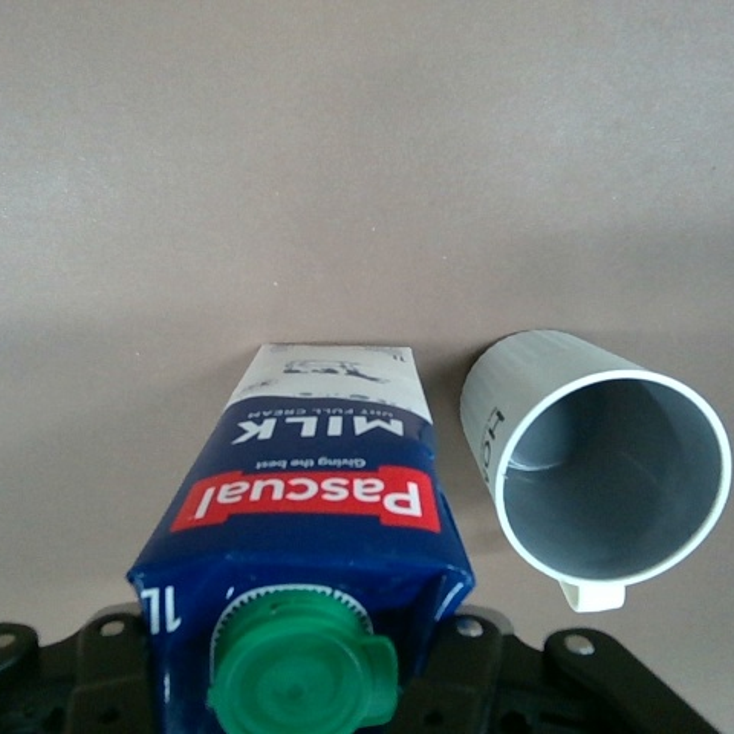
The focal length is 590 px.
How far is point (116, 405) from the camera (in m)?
0.30
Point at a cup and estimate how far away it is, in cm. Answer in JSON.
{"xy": [606, 470], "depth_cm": 27.9}
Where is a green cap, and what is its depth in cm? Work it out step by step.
Pixel: (300, 679)
Opposite edges: (214, 661), (396, 661)
Size in pixels = 396 - 214 = 182 px
Actual size: about 3.2 cm
Distance = focal length * actual size / size in pixels = 590 * 3.2 / 182 = 10.4 cm
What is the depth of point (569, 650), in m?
0.11
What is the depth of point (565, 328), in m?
0.29
